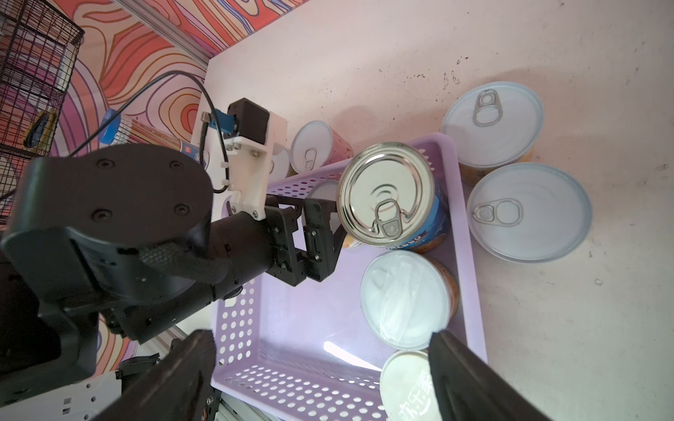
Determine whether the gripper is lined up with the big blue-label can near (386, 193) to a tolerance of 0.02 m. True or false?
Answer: False
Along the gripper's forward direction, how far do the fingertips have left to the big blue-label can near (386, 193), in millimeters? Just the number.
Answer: 128
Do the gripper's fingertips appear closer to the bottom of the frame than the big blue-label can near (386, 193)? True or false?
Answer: True
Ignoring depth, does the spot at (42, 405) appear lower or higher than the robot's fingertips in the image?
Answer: Lower
